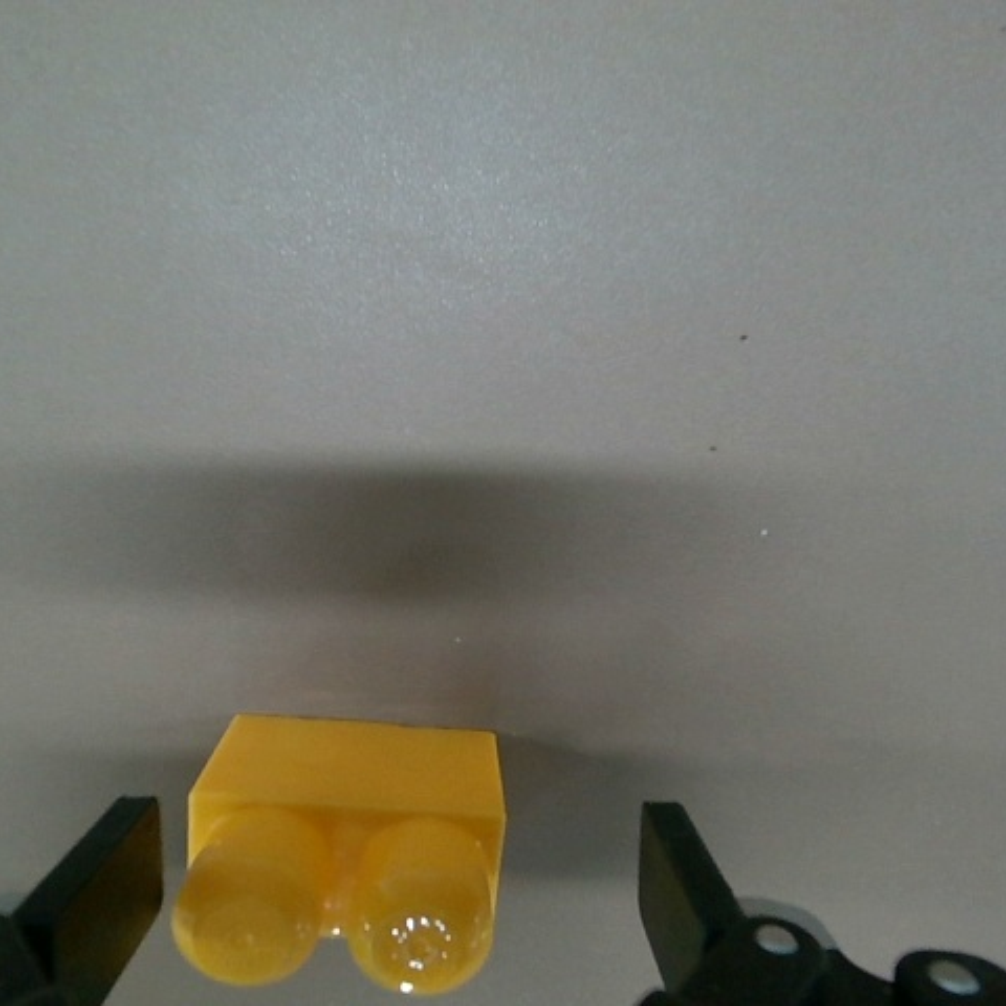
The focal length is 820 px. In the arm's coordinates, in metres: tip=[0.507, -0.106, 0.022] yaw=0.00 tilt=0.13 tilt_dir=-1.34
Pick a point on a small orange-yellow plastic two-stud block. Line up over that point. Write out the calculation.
Small orange-yellow plastic two-stud block: at (348, 828)
Where the gripper would land: (404, 819)
Gap right in the picture ≈ -0.011 m
Gap up in the picture ≈ -0.002 m
Picture right, in the arm's axes = (cos(yaw), sin(yaw)) = (cos(0.00), sin(0.00)) = (1.000, 0.000)
Picture up, in the arm's axes = (-sin(yaw), cos(yaw)) = (0.000, 1.000)
Move = gap right × picture right + gap up × picture up = -0.011 × (1.000, 0.000) + (-0.002) × (0.000, 1.000) = (-0.011, -0.002) m
New position = tip + move = (0.507, -0.106) + (-0.011, -0.002) = (0.496, -0.108) m
Length of the move = √((-0.011)² + (-0.002)²) = 0.011 m
Already lined up (within 0.02 m)? 0.011 < 0.02, so yes
